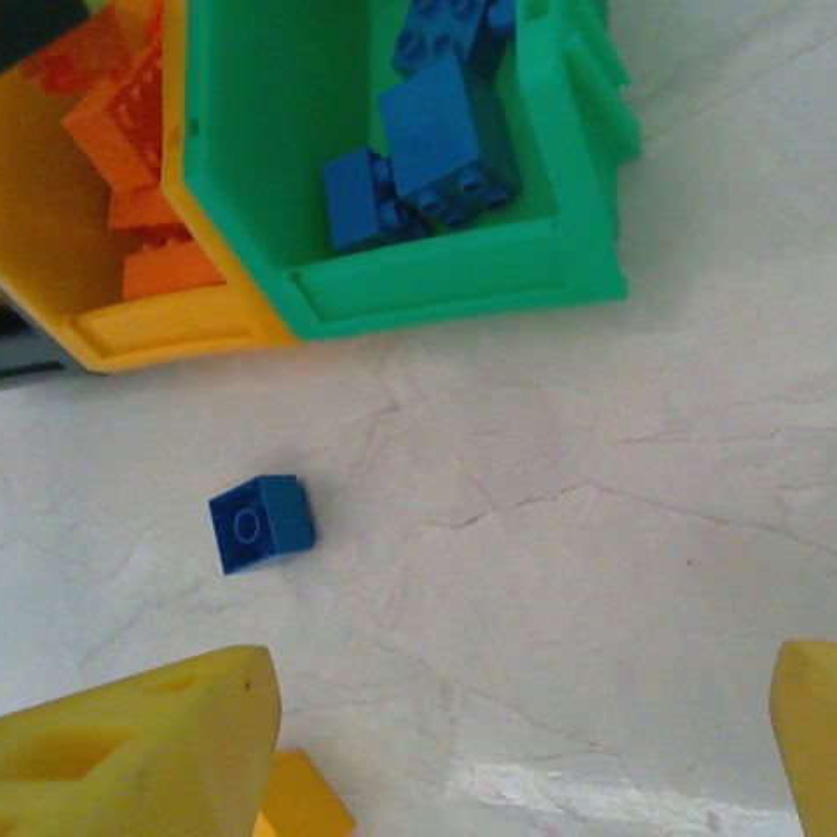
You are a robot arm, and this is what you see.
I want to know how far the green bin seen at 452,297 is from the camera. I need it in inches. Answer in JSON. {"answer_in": 8.3}
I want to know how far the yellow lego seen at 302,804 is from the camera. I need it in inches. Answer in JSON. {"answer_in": 9.9}
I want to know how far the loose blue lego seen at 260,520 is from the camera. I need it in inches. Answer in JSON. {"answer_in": 10.4}
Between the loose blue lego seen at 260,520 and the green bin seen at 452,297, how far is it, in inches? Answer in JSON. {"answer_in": 4.8}
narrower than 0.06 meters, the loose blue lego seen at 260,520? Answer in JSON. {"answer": true}
